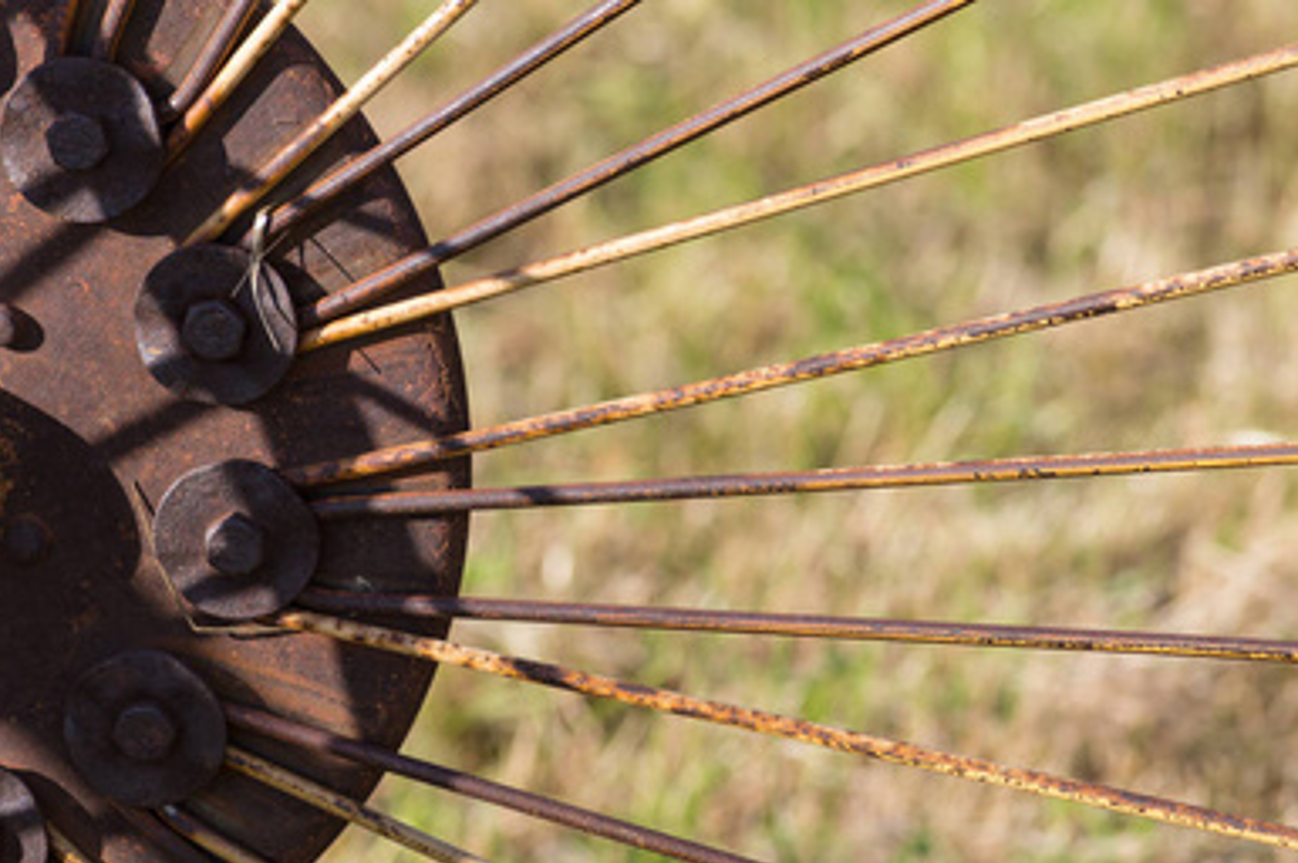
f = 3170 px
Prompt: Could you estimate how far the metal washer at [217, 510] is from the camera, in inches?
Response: Roughly 40.8 inches

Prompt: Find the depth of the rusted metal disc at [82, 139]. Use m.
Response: Roughly 1.007 metres

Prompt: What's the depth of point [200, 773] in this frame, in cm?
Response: Roughly 105.6 centimetres

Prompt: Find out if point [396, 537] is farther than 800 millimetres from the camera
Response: Yes

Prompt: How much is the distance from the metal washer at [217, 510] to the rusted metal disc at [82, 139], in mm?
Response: Roughly 127 millimetres

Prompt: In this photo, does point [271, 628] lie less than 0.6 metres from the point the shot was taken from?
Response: No

